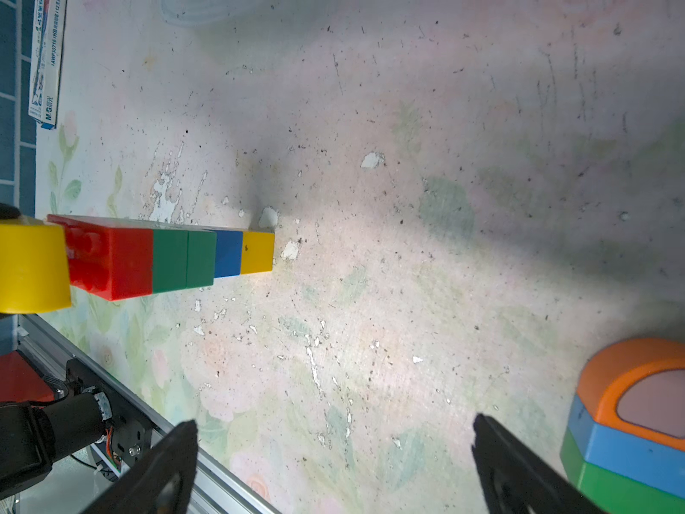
The camera depth at the spot at x=102, y=408 is 0.35 meters.
The camera depth at the spot at x=394, y=354 is 0.21 meters.
The camera depth at the spot at x=237, y=277 is 0.27 meters.
